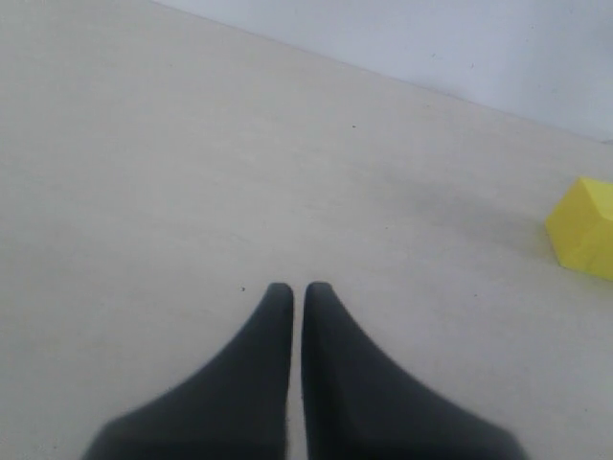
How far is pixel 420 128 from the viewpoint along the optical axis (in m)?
0.562

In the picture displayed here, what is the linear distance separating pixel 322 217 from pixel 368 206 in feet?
0.164

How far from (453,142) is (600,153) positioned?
226 millimetres

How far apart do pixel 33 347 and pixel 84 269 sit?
5.8cm

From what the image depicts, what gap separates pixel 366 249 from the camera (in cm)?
37.7

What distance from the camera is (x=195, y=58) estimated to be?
56.0 centimetres

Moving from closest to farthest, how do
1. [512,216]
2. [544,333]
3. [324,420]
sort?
[324,420] < [544,333] < [512,216]

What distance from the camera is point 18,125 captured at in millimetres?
392

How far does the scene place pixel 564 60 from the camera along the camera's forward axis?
1.976 ft

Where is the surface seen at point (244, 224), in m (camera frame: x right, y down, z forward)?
(-0.047, 0.013, 0.366)

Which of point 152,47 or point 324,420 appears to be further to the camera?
point 152,47

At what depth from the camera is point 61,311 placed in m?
0.274

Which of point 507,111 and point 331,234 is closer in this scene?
point 331,234

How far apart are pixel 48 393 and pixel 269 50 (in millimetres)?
501

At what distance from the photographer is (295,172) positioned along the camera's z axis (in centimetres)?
43.5

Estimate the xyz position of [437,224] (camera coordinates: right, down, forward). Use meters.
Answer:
(0.119, 0.015, 0.425)

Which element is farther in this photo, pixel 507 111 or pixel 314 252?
pixel 507 111

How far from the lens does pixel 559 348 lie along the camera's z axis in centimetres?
34.6

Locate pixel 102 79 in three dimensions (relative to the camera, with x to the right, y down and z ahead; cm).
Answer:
(-20.2, -13.0, 47.7)

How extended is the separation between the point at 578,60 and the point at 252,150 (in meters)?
0.442

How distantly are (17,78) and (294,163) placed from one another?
269mm

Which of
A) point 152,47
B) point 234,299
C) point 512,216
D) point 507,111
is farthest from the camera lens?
point 507,111

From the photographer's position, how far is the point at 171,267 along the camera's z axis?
317 mm
